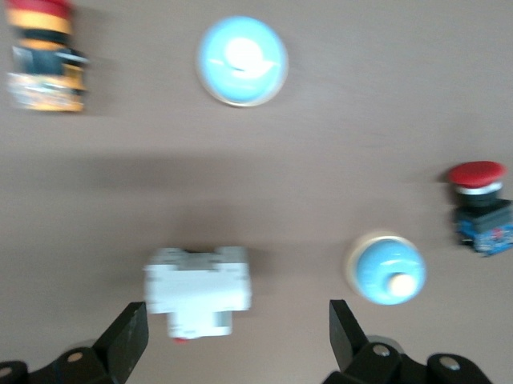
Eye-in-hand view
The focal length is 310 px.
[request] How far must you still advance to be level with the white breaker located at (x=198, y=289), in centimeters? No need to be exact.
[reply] 8
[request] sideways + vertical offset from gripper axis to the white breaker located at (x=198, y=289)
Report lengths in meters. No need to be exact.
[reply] left: 0.04 and down: 0.03
